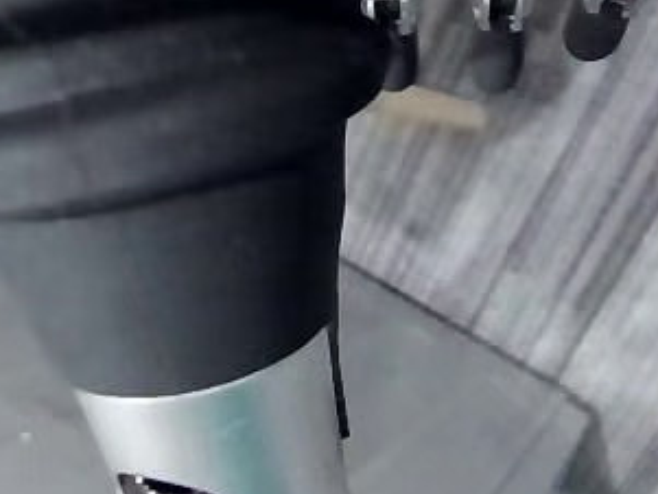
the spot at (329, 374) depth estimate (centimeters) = 7.8
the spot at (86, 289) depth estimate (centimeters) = 6.6
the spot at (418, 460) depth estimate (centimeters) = 44.4
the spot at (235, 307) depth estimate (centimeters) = 6.4
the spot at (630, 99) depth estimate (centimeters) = 57.5
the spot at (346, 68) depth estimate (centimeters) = 6.2
